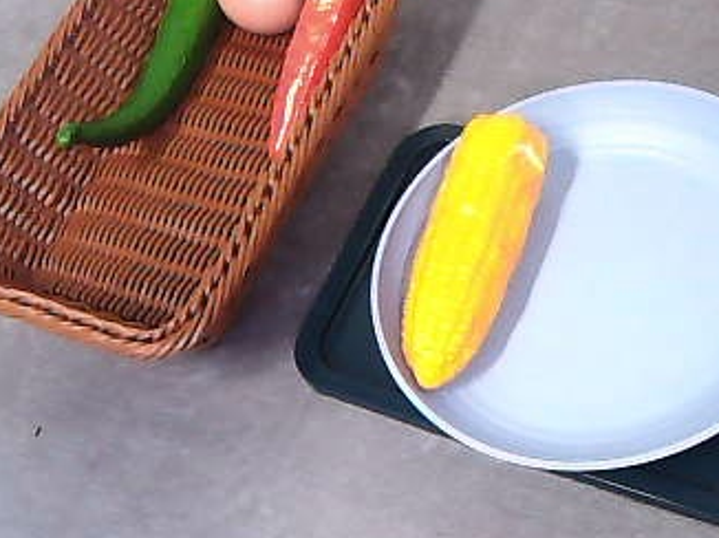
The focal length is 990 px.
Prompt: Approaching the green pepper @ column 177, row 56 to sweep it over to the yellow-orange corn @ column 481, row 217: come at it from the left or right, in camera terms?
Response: left

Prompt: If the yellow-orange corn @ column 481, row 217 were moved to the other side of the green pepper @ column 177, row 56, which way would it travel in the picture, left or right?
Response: left

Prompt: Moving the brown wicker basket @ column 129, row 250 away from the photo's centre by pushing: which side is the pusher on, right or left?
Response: right

